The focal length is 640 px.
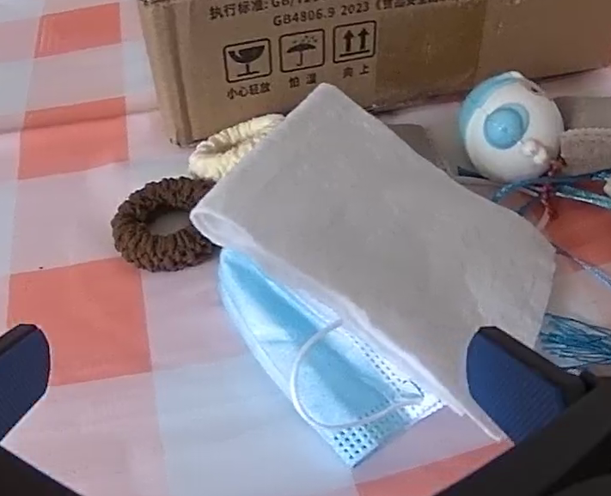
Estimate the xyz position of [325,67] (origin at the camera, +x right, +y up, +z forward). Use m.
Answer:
(0.009, 0.080, 0.278)

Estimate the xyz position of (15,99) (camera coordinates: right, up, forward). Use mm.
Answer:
(-158, 79, 319)

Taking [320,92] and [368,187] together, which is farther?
[320,92]

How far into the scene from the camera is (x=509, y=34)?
294 millimetres

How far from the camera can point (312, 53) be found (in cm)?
27.0

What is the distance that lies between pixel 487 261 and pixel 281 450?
9.4cm

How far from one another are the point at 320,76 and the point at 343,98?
4.1cm

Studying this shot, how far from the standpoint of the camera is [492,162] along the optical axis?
256 millimetres

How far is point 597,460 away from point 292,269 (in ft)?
0.366

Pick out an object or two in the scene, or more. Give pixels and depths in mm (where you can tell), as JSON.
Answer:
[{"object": "open cardboard box", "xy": [379, 16], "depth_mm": 266}, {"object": "blue face mask", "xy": [336, 377], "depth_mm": 195}, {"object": "cream scrunchie", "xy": [233, 141]}, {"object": "brown scrunchie", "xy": [164, 226], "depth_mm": 257}, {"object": "small doll", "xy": [512, 130], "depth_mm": 244}, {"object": "white cloth", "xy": [370, 239], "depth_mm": 199}]

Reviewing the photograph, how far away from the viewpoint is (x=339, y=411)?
19.2 cm

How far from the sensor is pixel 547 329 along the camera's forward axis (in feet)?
0.739

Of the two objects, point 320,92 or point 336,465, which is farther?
point 320,92

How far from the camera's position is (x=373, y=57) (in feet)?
0.923

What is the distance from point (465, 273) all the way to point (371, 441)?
0.063m

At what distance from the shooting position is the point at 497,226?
23.1 cm

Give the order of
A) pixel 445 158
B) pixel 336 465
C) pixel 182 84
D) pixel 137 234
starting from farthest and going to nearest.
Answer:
1. pixel 445 158
2. pixel 182 84
3. pixel 137 234
4. pixel 336 465

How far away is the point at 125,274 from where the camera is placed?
0.246 metres
